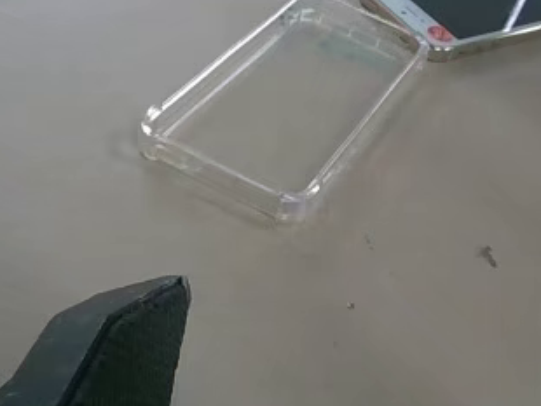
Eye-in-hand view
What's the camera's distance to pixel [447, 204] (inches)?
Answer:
8.5 in
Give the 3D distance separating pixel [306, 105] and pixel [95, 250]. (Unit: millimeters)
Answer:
94 mm
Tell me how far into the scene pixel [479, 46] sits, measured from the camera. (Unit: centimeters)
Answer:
28.8 cm
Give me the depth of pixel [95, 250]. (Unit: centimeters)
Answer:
18.1 cm
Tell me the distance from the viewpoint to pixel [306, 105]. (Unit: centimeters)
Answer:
24.1 cm
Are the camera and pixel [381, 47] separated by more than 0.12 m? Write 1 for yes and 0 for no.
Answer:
1
